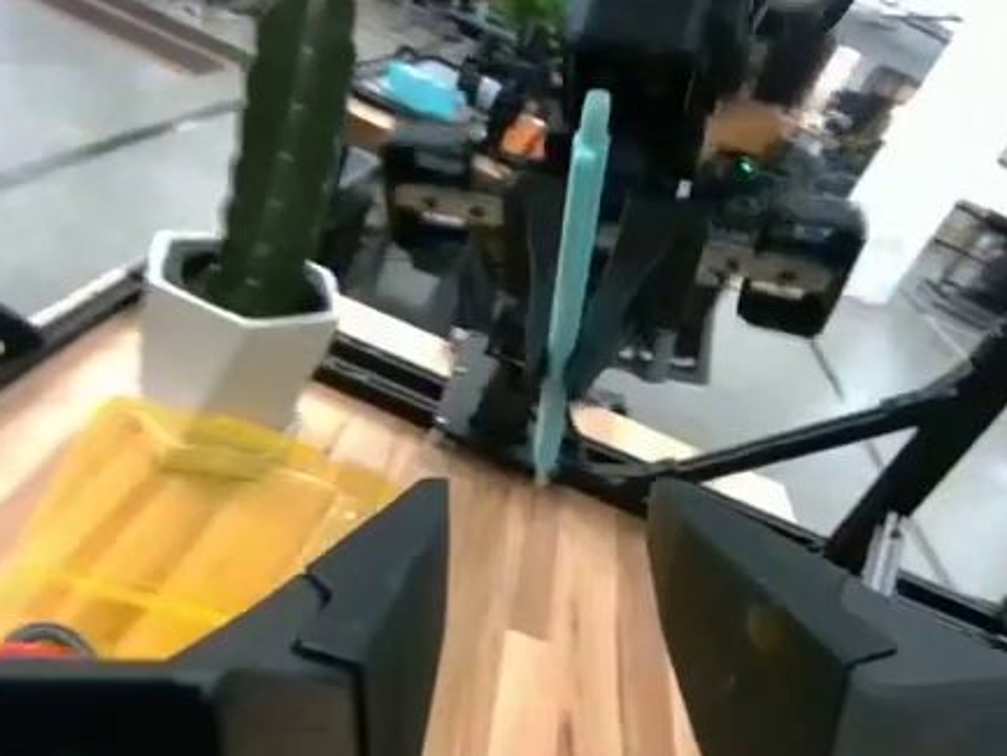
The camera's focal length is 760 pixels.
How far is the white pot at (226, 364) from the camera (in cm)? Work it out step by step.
Actual size ≈ 12.6 cm
Edges: (139, 312), (326, 348)
Size in pixels = sqrt((326 - 139)^2 + (348 - 312)^2) = 190 px
Distance from the camera = focal length * actual size / size in pixels = 760 * 12.6 / 190 = 50.4 cm
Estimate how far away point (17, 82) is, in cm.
320.1
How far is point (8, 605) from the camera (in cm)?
41.5
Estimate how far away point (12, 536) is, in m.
0.454
